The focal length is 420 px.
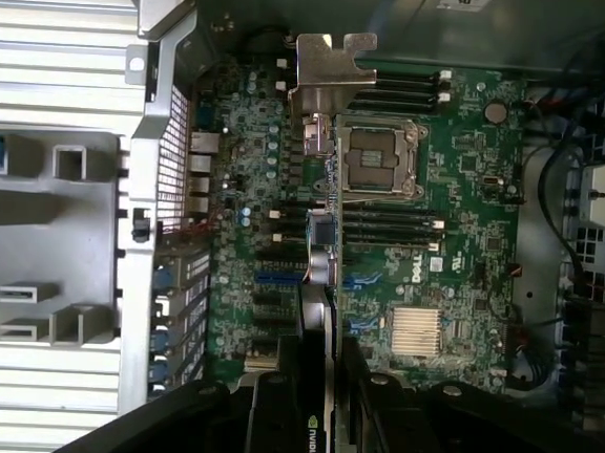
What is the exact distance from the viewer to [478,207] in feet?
1.286

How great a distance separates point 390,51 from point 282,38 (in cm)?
9.7

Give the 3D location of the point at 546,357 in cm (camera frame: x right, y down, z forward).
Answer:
(23.6, 12.6, 40.6)

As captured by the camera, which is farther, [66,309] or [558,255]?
[558,255]

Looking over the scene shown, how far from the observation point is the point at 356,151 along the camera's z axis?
38.1cm

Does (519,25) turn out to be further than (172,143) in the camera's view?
Yes

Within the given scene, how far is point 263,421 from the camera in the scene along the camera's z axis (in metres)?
0.093

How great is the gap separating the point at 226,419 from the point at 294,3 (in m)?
0.280

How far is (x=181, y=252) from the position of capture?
0.289m

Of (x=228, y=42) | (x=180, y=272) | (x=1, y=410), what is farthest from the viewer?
(x=1, y=410)

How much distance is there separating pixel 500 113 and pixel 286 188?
210mm

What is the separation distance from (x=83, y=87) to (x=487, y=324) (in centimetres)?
45.0

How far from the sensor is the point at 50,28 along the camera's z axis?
390mm

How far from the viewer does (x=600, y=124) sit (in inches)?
14.46

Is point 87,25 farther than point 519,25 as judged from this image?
Yes

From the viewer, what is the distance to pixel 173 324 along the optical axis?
0.276 metres

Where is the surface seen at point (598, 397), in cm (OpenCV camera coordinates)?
(22.7, 13.2, 32.5)

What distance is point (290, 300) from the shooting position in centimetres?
38.5

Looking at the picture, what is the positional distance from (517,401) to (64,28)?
566mm

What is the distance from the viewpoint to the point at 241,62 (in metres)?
0.378

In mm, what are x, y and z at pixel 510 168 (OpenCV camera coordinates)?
(195, -55, 392)

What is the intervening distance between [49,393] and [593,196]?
515mm

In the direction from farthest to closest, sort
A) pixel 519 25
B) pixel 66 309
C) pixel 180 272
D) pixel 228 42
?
pixel 66 309
pixel 228 42
pixel 519 25
pixel 180 272
